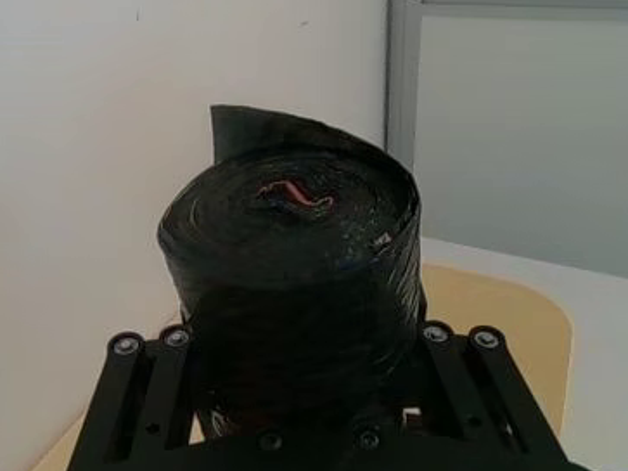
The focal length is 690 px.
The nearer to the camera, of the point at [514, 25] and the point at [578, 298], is the point at [578, 298].
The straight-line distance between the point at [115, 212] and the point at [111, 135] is 4.5 cm.
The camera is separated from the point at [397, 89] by 78.5 cm.
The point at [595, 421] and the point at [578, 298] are 15.0 cm apart.
